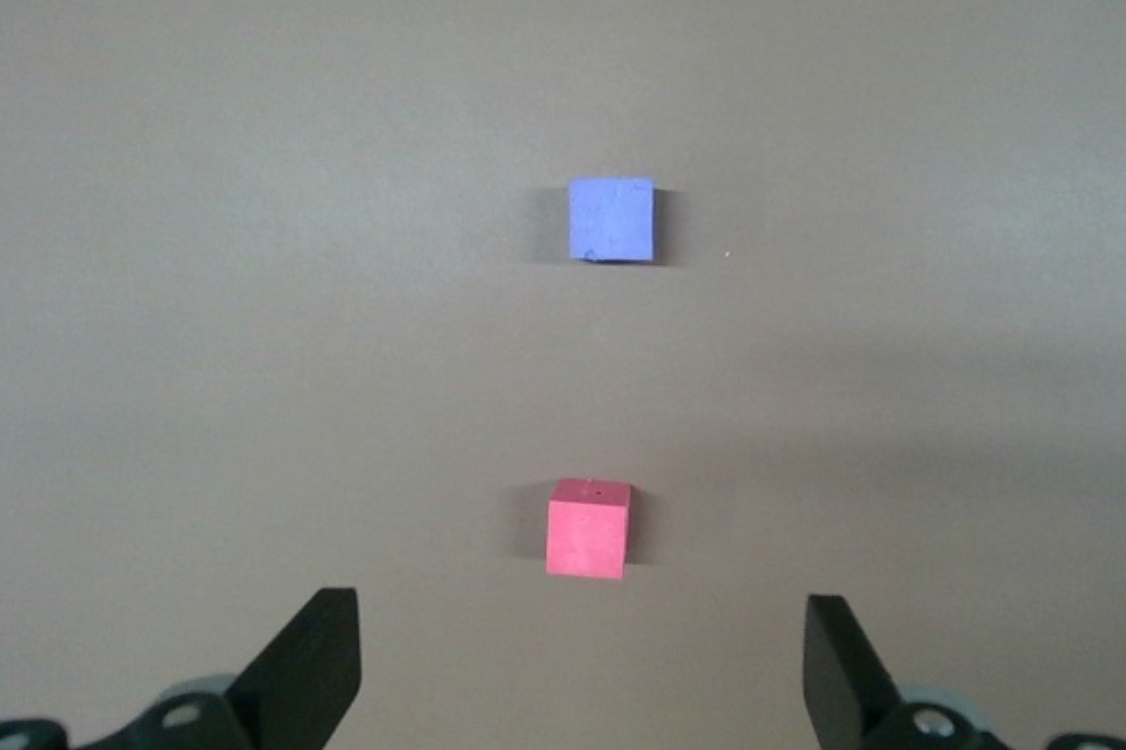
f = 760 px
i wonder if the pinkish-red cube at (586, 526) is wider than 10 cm no
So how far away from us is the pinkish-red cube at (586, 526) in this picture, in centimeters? about 58.0 cm
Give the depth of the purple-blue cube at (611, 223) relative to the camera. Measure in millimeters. about 552 mm
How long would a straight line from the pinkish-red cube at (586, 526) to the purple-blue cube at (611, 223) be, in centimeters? about 22.9 cm
